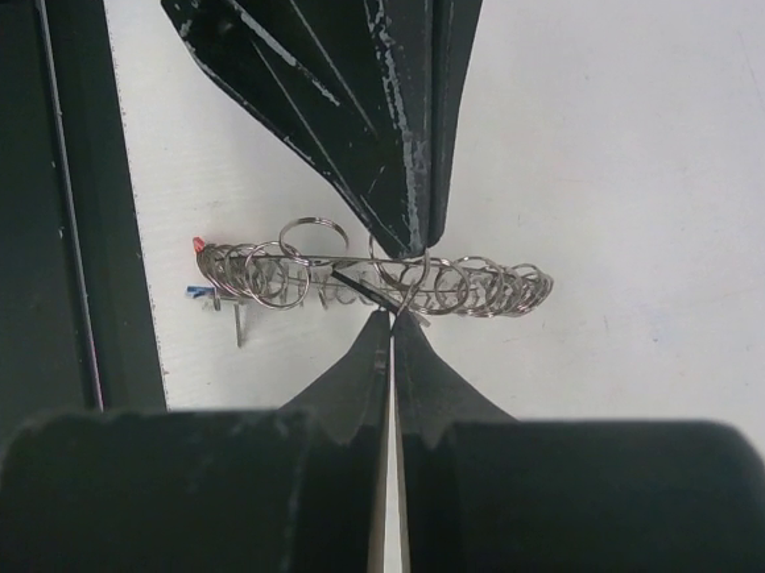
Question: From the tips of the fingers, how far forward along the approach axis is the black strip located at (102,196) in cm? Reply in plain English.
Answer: 13.0 cm from the fingertips.

